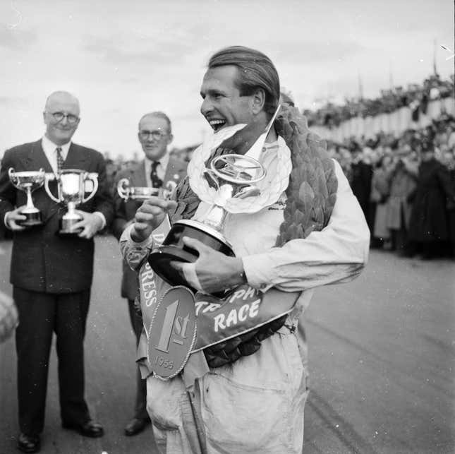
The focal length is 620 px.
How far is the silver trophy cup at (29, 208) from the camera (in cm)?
376.4
